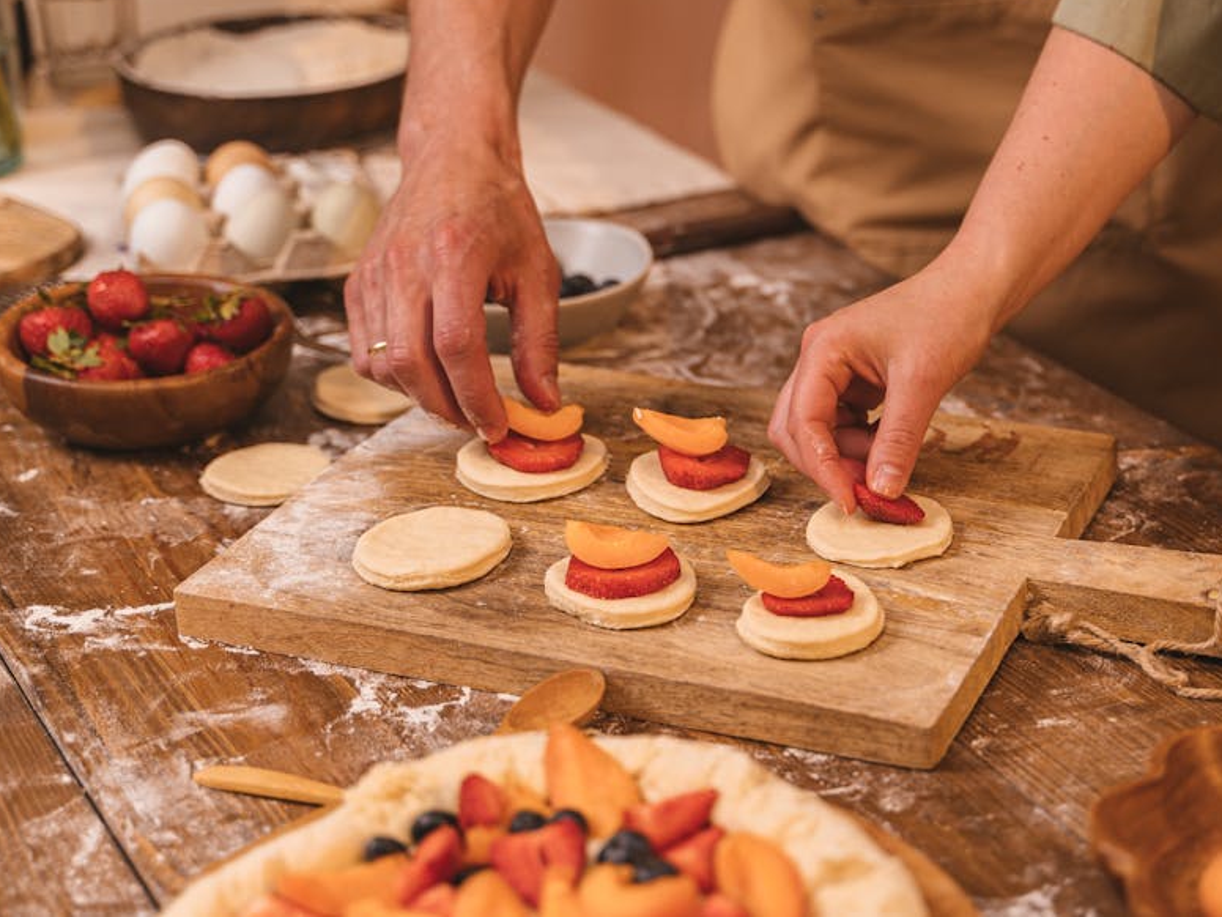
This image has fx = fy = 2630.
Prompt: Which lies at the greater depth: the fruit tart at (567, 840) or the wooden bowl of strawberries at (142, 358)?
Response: the wooden bowl of strawberries

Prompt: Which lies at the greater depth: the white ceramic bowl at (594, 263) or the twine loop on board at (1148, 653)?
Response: the white ceramic bowl

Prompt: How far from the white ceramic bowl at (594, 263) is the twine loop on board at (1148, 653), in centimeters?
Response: 46.9 centimeters

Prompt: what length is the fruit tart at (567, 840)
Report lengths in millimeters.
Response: 252 millimeters

